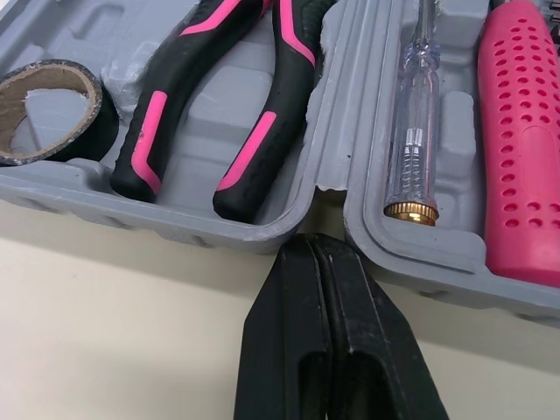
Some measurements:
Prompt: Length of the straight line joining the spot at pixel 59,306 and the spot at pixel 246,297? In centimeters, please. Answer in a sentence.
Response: Taking depth into account, the spot at pixel 59,306 and the spot at pixel 246,297 are 5.2 cm apart.

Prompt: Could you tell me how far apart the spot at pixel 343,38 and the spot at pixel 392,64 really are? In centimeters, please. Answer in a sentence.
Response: The Euclidean distance from the spot at pixel 343,38 to the spot at pixel 392,64 measures 1.9 cm.

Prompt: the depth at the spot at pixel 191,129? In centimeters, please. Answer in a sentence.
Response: The spot at pixel 191,129 is at a depth of 10.5 cm.

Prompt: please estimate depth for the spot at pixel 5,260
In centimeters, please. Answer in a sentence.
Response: From where the picture was taken, the spot at pixel 5,260 is about 9.7 cm away.

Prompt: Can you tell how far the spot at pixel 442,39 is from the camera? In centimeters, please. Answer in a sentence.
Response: From the lens, the spot at pixel 442,39 is about 11.8 cm away.

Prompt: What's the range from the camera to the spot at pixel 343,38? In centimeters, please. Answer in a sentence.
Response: The camera sees the spot at pixel 343,38 at a depth of 10.9 cm.

